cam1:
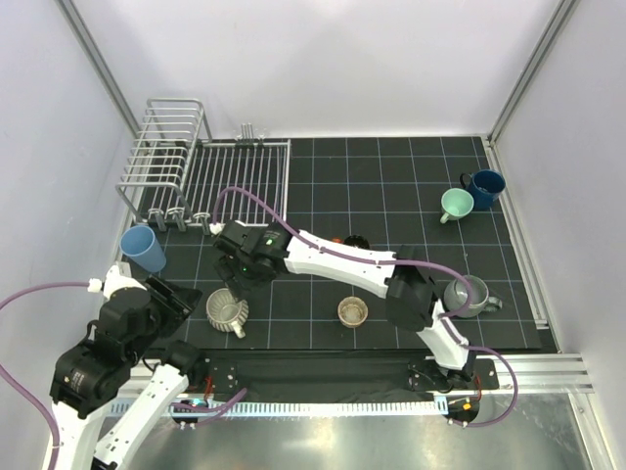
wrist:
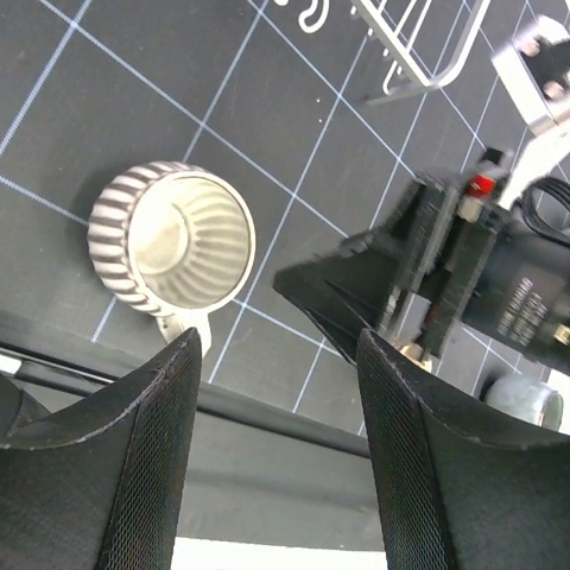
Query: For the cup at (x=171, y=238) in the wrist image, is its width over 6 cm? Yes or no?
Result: Yes.
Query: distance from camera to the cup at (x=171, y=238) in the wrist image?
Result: Seen from the camera, the cup at (x=171, y=238) in the wrist image lies at a depth of 34.7 cm.
